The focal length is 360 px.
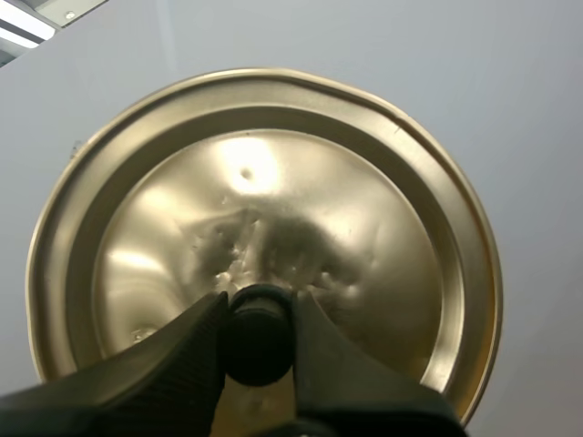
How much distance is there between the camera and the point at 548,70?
0.352 meters

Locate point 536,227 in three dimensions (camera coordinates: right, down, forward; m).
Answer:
(0.270, 0.015, 0.394)

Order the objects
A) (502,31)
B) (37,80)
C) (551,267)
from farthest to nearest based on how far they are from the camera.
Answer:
1. (551,267)
2. (502,31)
3. (37,80)

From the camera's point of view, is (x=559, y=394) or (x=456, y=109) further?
(x=559, y=394)

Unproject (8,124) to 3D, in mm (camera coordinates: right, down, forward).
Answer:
(-237, -74, 290)

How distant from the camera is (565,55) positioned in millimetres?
351

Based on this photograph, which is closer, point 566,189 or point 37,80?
point 37,80

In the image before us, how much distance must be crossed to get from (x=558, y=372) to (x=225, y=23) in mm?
565

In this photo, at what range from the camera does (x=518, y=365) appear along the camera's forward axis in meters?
0.441

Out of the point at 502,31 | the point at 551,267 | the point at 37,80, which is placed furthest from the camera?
the point at 551,267

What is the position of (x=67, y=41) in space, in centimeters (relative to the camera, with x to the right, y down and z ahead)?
(-18.4, -13.9, 28.4)

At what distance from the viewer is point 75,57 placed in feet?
0.941

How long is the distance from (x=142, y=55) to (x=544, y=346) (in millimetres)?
550

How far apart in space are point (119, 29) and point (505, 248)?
43.3 cm

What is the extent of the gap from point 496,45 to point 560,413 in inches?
18.90

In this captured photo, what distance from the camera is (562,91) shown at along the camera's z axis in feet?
1.178

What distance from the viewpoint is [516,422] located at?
466mm

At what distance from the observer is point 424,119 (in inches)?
13.45

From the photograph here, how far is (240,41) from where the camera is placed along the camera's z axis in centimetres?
30.4

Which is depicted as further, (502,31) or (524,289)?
(524,289)

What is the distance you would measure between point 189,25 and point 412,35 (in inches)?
7.78

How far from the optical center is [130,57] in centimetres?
29.3

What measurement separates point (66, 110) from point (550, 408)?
2.152ft
